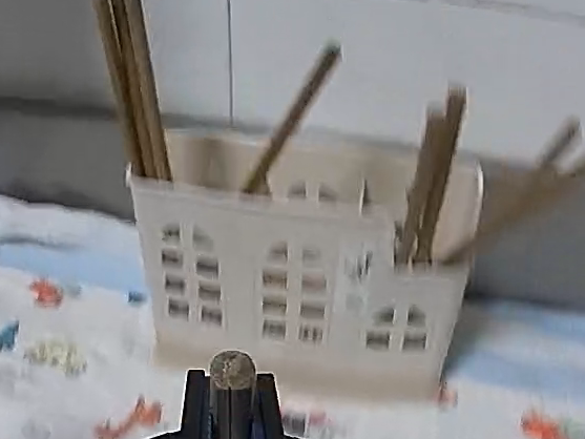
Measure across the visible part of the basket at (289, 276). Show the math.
Physical size ≈ 18.9 cm
Edge pixels: (142, 251), (468, 278)
Apparent size = √((468 - 142)² + (278 - 251)²) = 327 px
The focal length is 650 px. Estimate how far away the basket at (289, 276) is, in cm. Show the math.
Depth = focal length · physical size / apparent size = 650 · 18.9 / 327 = 37.6 cm
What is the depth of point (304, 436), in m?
0.375
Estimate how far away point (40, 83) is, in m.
0.533
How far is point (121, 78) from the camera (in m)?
0.313
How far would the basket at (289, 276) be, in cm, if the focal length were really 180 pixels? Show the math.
Depth = focal length · physical size / apparent size = 180 · 18.9 / 327 = 10.4 cm
